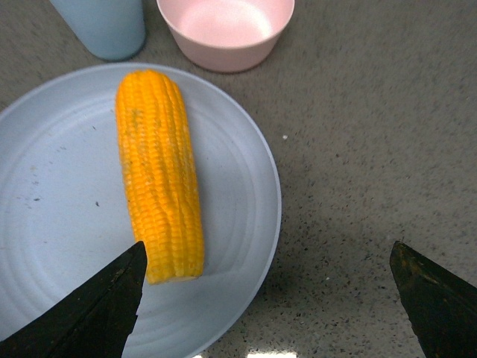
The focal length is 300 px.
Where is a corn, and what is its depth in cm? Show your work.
Pixel: (159, 178)
Opposite edges: (124, 181), (194, 170)
Apparent size = √((194 - 124)² + (181 - 170)²) = 71 px
Real size ≈ 4.7 cm
Depth = focal length × real size / apparent size = 300 × 4.7 / 71 = 19.9 cm
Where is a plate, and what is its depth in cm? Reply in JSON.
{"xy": [65, 227], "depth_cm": 21.7}
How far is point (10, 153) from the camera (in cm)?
21.9
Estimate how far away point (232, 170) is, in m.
0.238
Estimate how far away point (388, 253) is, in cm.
23.2
